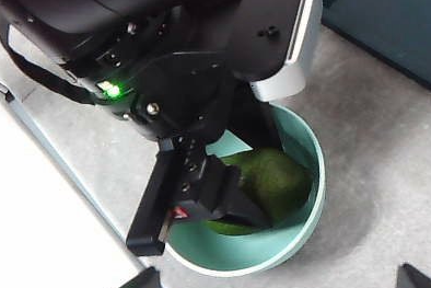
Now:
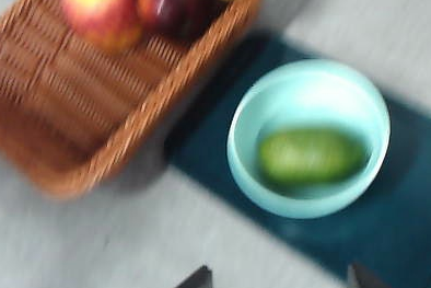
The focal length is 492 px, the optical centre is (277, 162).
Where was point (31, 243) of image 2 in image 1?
hidden
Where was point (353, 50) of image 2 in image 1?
out of view
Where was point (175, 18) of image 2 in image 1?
out of view
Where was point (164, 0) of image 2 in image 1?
out of view
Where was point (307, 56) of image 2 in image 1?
out of view
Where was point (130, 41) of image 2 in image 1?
out of view
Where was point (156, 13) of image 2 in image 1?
out of view
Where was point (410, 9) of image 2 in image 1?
out of view
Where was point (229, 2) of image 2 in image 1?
out of view
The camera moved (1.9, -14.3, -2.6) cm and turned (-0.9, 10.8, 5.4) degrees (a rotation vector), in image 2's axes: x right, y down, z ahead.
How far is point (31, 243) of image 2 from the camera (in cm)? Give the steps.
Match in image 1: hidden, so can't triangulate
Estimated depth ≈ 44.1 cm
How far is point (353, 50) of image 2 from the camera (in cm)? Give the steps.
Match in image 1: out of view, so can't triangulate
Estimated depth ≈ 45.1 cm
